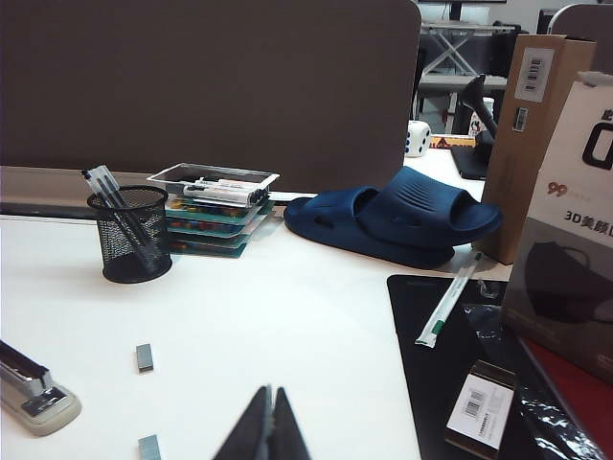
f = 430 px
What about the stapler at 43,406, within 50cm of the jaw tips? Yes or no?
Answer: yes
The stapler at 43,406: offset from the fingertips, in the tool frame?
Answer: left by 20.5cm, down by 21.7cm and forward by 15.2cm
